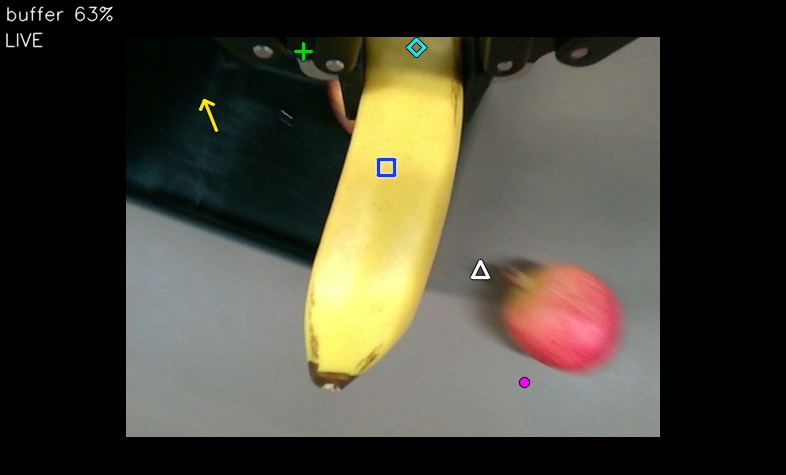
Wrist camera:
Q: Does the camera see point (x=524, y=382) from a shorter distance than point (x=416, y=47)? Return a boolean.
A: False
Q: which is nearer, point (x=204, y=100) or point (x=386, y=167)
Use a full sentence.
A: When point (x=204, y=100) and point (x=386, y=167) are compared by distance to the camera, the closer is point (x=386, y=167).
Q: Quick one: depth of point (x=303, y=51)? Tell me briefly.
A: Point (x=303, y=51) is at a depth of 12.0 centimetres.
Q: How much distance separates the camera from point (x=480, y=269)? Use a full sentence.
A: The estimated depth of point (x=480, y=269) from the camera is 34.9 centimetres.
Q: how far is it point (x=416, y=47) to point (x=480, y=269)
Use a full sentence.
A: The segment joining point (x=416, y=47) and point (x=480, y=269) has a length of 24.5 centimetres.
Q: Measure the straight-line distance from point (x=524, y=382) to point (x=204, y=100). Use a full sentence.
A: In the real scene, point (x=524, y=382) and point (x=204, y=100) are separated by 38.0 centimetres, point to point.
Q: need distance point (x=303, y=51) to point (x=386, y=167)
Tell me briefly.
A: Going straight from point (x=303, y=51) to point (x=386, y=167) covers 4.3 centimetres.
